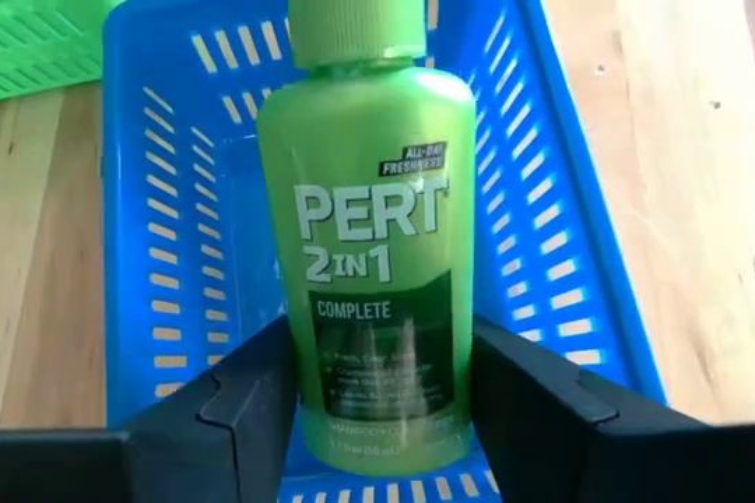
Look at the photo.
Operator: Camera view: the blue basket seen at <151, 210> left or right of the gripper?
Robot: left
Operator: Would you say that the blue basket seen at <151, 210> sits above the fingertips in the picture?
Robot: yes
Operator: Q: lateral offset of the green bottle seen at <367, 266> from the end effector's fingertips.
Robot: left: 0.6 centimetres
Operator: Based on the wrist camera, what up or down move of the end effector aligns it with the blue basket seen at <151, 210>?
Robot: up: 2.3 centimetres
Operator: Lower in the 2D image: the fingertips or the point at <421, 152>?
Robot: the fingertips
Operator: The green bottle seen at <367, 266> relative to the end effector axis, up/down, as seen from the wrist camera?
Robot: up: 2.6 centimetres
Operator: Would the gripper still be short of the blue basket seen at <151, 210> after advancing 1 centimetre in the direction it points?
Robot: yes
